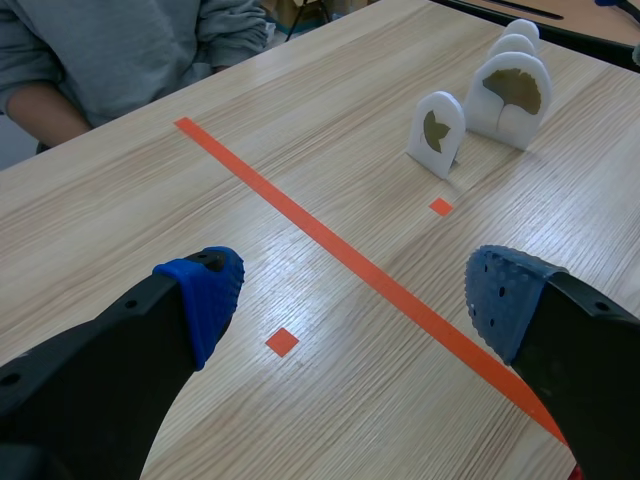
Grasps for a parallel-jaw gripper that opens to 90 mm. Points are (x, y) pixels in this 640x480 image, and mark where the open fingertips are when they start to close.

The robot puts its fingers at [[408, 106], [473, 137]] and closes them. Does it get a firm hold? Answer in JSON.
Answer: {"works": true}

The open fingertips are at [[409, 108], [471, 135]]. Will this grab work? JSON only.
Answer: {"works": true}

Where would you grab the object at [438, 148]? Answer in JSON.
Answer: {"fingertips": [[407, 105], [474, 138]]}

